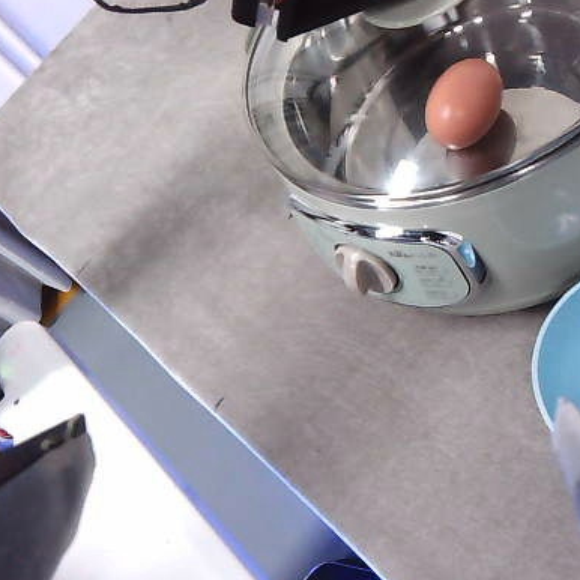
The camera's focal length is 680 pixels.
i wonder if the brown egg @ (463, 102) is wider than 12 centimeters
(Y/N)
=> N
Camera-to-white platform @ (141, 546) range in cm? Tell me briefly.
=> It's about 45.4 centimeters away.
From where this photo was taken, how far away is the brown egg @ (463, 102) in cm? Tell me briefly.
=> Roughly 39.8 centimeters.
